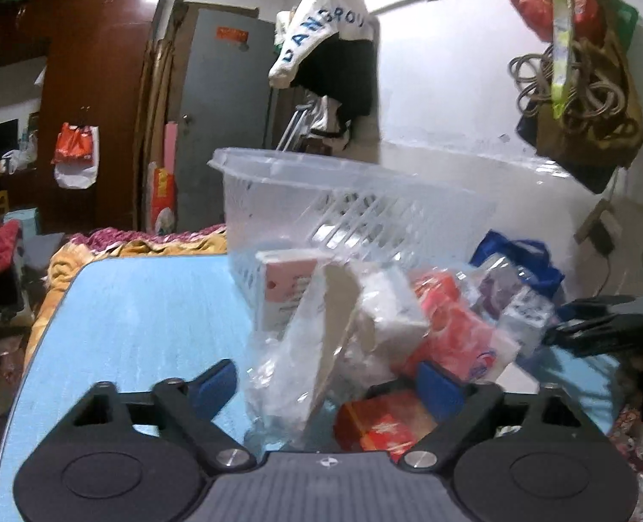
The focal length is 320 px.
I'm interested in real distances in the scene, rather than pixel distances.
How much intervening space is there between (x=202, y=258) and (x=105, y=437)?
31.9 cm

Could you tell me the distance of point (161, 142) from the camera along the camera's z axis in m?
2.20

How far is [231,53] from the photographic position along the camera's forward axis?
6.987ft

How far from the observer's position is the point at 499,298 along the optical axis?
0.22 meters

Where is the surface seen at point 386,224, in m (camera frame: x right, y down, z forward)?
(0.051, -0.029, 0.250)

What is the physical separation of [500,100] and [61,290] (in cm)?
144.7

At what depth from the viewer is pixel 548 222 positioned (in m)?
0.69

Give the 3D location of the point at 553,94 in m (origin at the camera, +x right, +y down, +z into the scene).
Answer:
(0.434, -0.331, 0.420)

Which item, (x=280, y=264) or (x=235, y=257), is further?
(x=235, y=257)

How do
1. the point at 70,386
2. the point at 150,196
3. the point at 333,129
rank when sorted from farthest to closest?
1. the point at 150,196
2. the point at 333,129
3. the point at 70,386

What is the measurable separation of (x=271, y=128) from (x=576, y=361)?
279.6 centimetres

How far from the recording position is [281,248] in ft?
0.75

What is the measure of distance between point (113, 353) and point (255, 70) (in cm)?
273.8

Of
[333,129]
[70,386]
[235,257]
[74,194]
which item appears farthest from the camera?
[74,194]

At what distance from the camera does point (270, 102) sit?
2.51m

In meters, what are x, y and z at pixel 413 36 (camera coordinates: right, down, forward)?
(0.374, -0.954, 1.043)

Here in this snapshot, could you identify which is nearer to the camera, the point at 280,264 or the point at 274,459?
the point at 274,459

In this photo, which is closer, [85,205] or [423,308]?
[423,308]

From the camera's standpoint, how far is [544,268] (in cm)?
68.8

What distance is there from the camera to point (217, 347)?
215 millimetres

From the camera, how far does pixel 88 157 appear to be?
1619 mm

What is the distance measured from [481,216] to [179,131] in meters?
2.51

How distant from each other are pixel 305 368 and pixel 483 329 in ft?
0.38
